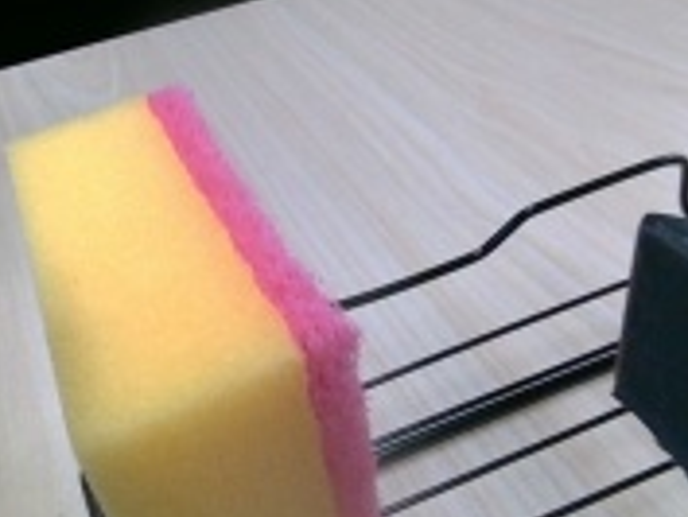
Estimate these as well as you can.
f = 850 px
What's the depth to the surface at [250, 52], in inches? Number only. 18.5
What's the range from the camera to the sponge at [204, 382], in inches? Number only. 3.2
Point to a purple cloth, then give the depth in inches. not visible
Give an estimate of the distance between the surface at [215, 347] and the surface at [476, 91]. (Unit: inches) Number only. 13.8
